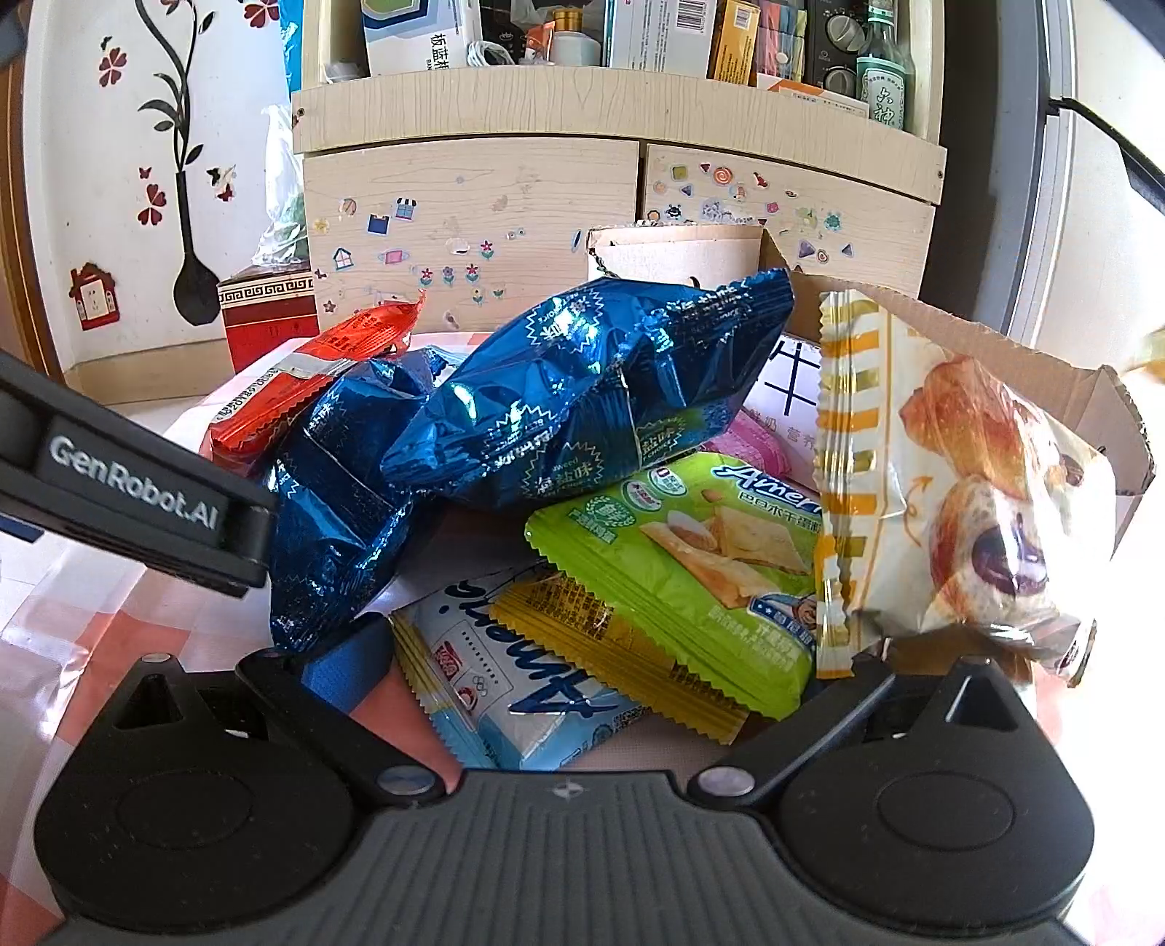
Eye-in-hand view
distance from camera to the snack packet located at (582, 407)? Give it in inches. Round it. 4
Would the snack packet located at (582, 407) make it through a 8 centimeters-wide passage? Yes
